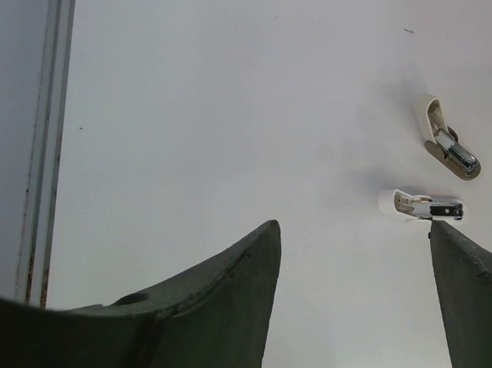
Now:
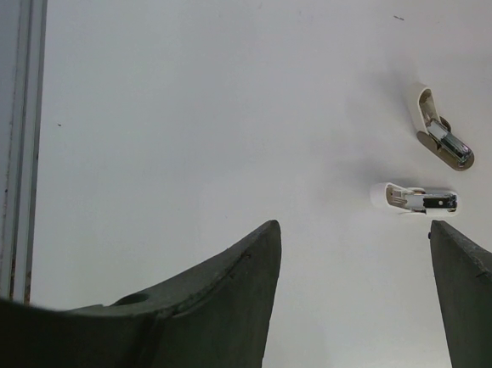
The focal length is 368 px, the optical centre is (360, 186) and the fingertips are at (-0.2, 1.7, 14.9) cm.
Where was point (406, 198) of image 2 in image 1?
[413, 205]
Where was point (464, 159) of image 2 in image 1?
[471, 169]
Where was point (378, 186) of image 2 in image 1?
[386, 192]
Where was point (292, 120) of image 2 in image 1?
[302, 128]
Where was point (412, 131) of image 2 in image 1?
[420, 140]
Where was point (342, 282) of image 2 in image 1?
[347, 287]
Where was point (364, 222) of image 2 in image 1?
[372, 228]
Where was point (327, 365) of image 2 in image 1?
out of view
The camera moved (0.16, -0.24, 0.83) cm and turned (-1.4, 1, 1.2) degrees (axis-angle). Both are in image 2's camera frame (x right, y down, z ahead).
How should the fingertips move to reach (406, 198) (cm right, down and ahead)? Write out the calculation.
Match in image 1: (413, 205)
Lens distortion: small
Without the rotation = (413, 205) rotated by (1.4, -1, -1.2) degrees = (407, 195)
Disparity in y = 195 - 198 = -3 px, too small to triangulate
Depth by eye ~ 36.0 cm
Right of the camera = (x - centre x) * depth / focal length = (406 - 360) * 36.0 / 368 = 4.5 cm
Down from the camera = (y - centre y) * depth / focal length = (198 - 186) * 36.0 / 368 = 1.2 cm
Offset = (right, down, depth) - fingertips = (4.5, 1.2, 36.0) - (-0.2, 1.7, 14.9) = (4.7, -0.5, 21.1) cm
Would closing now pinch that exact spot? no
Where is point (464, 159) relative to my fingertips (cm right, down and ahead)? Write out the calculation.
Match in image 1: (471, 169)
Lens distortion: small
Without the rotation = (471, 169) rotated by (1.4, -1, -1.2) degrees = (464, 158)
Disparity in y = 158 - 159 = -1 px, too small to triangulate
Depth by eye ~ 37.7 cm
Right of the camera = (x - centre x) * depth / focal length = (464 - 360) * 37.7 / 368 = 10.7 cm
Down from the camera = (y - centre y) * depth / focal length = (159 - 186) * 37.7 / 368 = -2.8 cm
Offset = (right, down, depth) - fingertips = (10.7, -2.8, 37.7) - (-0.2, 1.7, 14.9) = (10.9, -4.5, 22.8) cm
Would closing now pinch that exact spot? no
